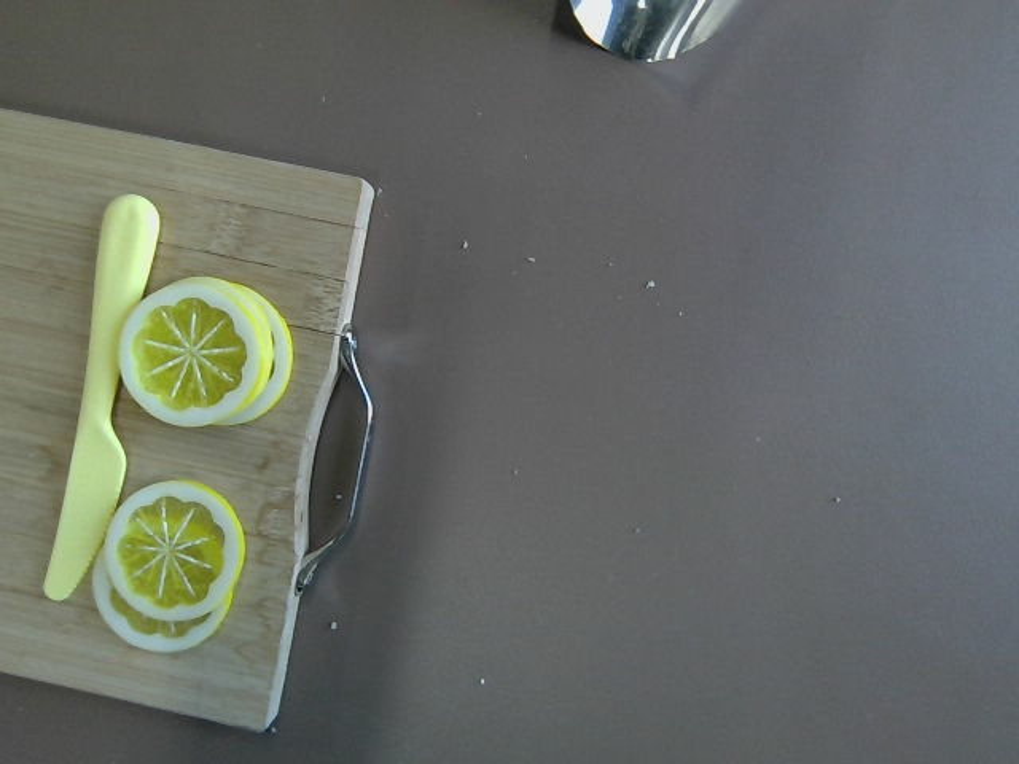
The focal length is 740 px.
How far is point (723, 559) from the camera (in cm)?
32.1
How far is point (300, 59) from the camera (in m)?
0.316
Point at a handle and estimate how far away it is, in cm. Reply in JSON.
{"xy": [129, 231], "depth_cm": 29.6}
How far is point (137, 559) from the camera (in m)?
0.305
